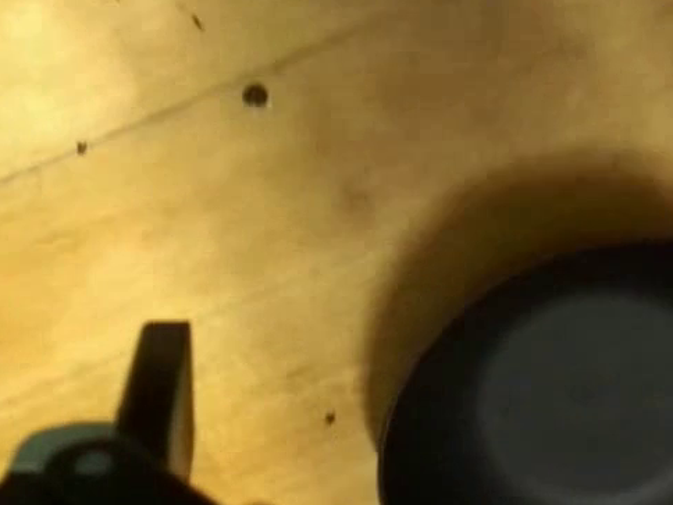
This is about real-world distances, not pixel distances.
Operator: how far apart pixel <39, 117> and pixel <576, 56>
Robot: 20.3 centimetres
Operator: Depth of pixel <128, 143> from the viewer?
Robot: 39.3 centimetres
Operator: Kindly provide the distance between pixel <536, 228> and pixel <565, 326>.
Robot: 4.0 centimetres
